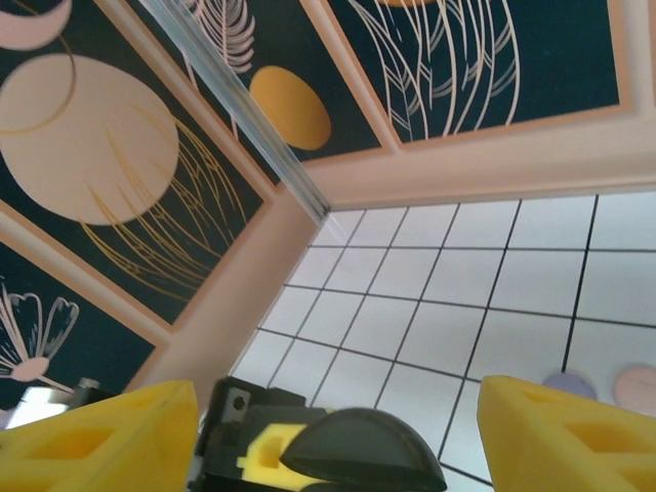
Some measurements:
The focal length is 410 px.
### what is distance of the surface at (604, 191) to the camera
Around 54.7 cm

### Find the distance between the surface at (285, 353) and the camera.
Around 67.5 cm

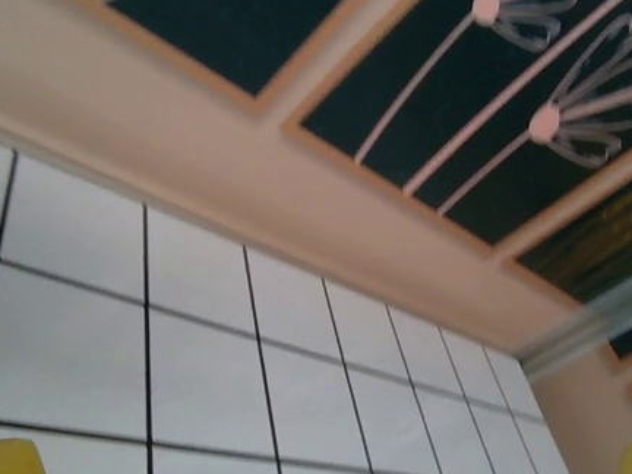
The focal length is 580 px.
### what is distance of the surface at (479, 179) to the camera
Around 57.4 cm

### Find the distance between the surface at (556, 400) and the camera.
Around 83.7 cm

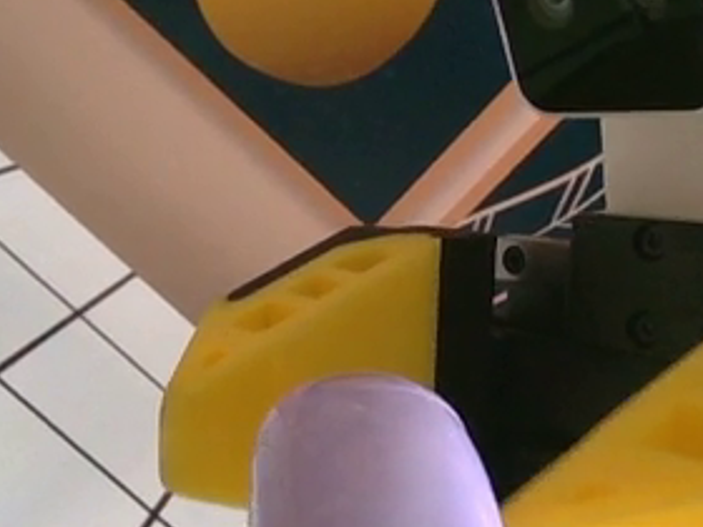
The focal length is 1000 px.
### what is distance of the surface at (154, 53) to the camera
Around 69.5 cm

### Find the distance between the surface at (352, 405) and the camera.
Around 8.1 cm

